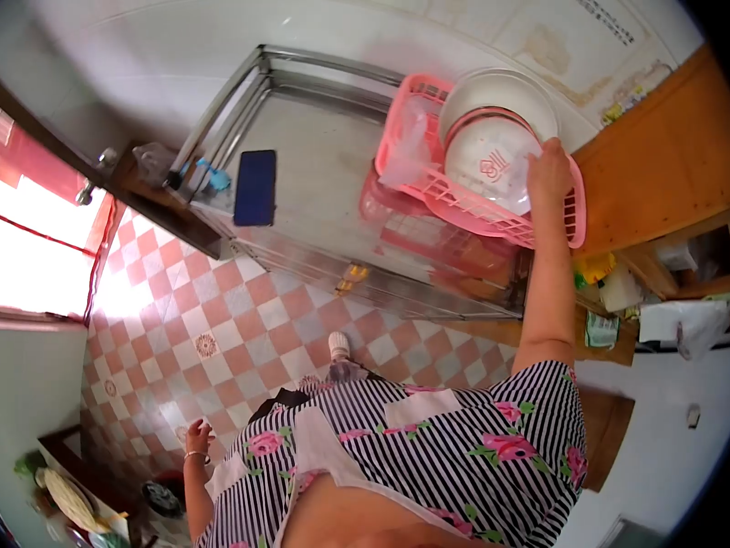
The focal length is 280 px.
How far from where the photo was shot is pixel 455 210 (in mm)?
513

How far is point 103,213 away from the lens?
4.002 feet

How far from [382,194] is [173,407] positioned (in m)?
1.57

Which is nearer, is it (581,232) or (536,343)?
(536,343)

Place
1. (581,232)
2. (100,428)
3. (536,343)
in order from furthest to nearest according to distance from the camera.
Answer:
(100,428)
(581,232)
(536,343)

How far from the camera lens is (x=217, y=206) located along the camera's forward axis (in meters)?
0.56

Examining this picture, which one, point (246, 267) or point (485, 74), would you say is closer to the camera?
point (485, 74)

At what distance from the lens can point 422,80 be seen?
43.8 centimetres

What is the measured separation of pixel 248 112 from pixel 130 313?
1434mm

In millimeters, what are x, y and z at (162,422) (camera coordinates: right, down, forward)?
(-1141, 896, 1140)

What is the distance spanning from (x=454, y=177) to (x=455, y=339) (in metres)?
1.25

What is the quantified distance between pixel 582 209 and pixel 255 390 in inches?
60.35

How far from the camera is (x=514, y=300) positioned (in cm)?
63.2

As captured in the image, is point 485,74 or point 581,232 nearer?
point 485,74

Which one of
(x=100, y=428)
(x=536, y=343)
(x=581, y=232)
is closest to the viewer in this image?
(x=536, y=343)

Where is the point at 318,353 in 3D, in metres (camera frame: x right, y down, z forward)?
(-0.237, 0.418, 1.414)

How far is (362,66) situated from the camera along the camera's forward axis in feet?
1.70

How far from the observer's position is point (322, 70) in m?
0.54

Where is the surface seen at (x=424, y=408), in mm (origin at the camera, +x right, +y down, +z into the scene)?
(67, 147, 278)

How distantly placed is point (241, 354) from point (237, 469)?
1.22 m

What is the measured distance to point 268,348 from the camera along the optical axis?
4.431 ft

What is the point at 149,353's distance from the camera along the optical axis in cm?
120.8

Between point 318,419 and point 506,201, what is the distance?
49.2cm
